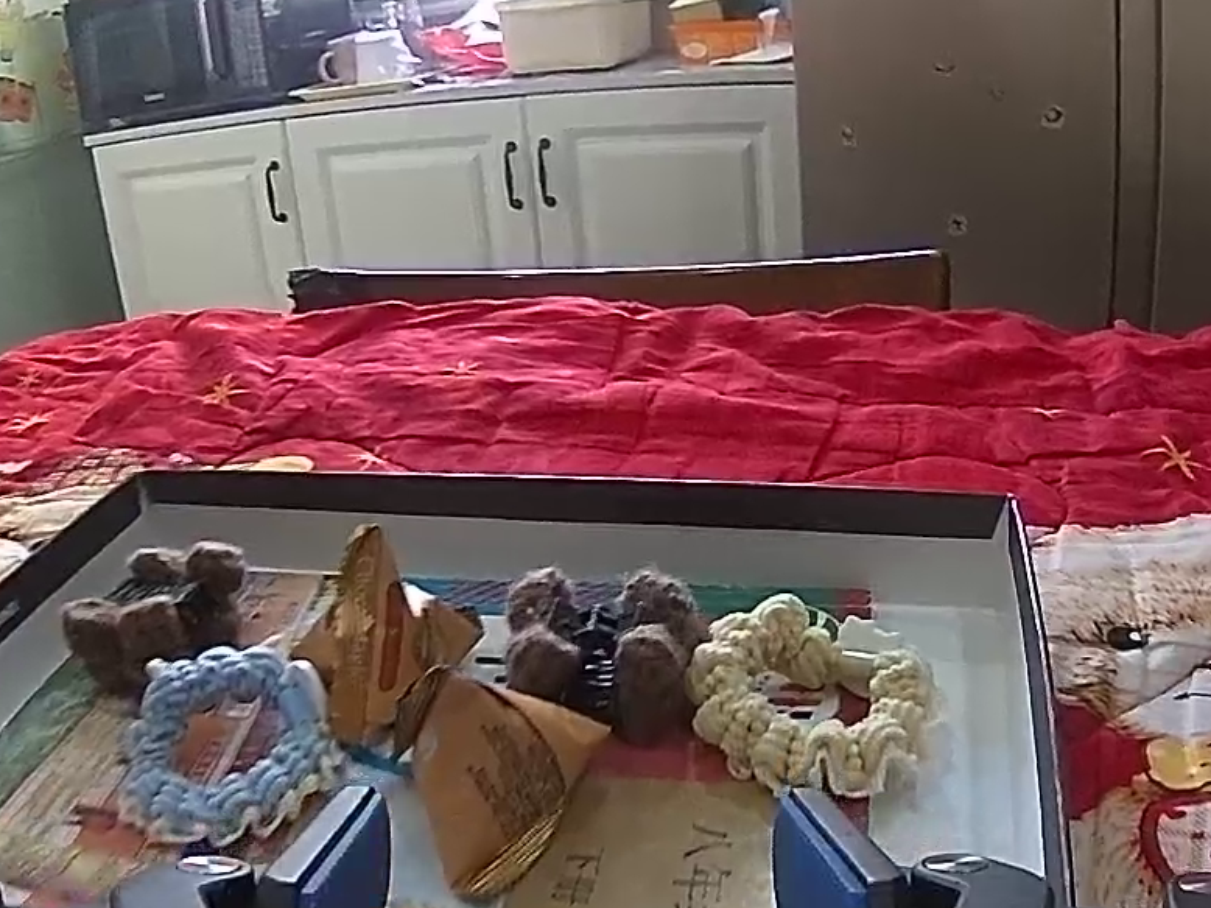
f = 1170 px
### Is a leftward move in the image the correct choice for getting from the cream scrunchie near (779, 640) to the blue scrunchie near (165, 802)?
Yes

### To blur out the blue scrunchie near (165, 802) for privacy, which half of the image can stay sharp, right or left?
Right

